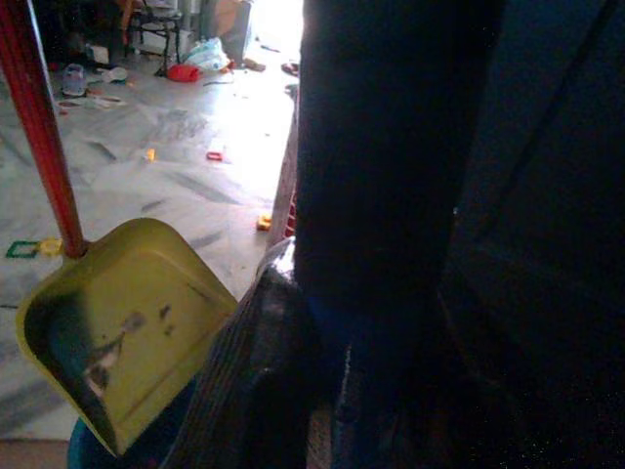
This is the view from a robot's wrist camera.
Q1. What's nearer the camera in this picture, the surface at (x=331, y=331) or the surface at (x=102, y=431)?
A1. the surface at (x=331, y=331)

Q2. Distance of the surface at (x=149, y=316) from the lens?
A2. 579 mm

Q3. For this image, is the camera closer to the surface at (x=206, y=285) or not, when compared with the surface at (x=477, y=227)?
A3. no

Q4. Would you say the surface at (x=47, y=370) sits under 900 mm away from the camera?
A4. yes

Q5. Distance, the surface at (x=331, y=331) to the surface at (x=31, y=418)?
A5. 1050 mm

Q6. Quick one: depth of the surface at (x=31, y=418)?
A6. 845 mm

